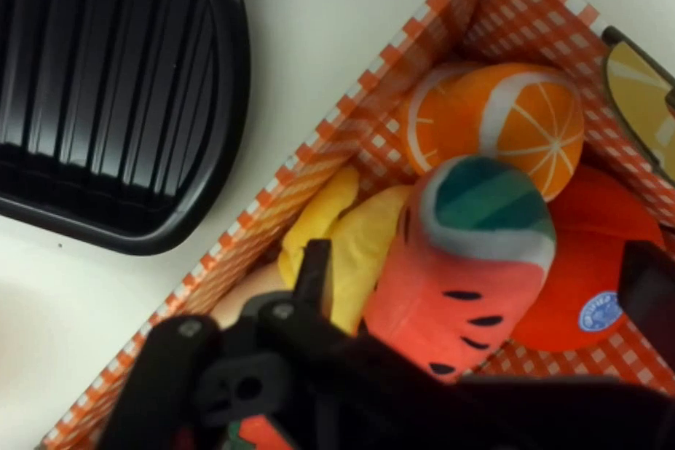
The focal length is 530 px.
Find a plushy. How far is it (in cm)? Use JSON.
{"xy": [473, 247], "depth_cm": 13.9}
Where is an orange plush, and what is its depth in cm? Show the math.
Pixel: (603, 219)
Opposite edges: (542, 350), (625, 188)
Size in pixels = sqrt((625 - 542)^2 + (350 - 188)^2) = 182 px
True size: about 7.2 cm
Depth = focal length * true size / size in pixels = 530 * 7.2 / 182 = 21.0 cm
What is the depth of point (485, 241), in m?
0.138
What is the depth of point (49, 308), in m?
0.310
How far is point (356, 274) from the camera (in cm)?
22.7
